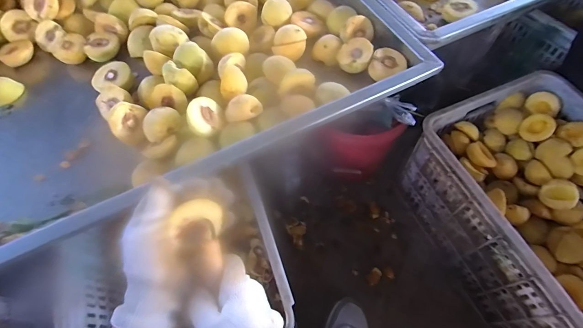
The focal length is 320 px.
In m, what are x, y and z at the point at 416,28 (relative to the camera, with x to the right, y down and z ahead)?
(0.214, -0.231, 0.547)

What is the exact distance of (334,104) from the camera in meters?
0.485

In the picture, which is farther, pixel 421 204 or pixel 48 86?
pixel 421 204

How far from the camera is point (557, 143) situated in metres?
0.661

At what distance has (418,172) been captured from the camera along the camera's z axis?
77.0 centimetres

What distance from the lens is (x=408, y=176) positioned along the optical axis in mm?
813

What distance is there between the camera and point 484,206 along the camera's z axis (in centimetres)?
57.1

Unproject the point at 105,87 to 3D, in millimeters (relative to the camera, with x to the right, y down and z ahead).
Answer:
(-311, -129, 536)

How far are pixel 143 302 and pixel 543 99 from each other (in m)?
0.877

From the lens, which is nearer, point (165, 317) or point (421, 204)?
point (165, 317)

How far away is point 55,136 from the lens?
1.758ft

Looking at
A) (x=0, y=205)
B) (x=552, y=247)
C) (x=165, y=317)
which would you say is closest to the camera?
(x=165, y=317)

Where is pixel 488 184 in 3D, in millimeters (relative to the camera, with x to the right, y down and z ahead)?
(422, 44, 685)

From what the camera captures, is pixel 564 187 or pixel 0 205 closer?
pixel 0 205

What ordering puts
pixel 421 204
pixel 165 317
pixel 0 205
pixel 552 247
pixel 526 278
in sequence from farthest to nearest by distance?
pixel 421 204, pixel 552 247, pixel 526 278, pixel 0 205, pixel 165 317

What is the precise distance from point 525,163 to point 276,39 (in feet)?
1.953

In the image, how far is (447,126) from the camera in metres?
0.719

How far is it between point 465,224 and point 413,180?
172mm

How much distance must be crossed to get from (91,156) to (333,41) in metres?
0.446

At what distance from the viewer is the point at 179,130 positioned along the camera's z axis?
1.618 feet

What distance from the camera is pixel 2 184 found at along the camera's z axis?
483 mm

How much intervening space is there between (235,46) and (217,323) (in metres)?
0.447

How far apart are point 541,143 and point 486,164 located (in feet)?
0.437
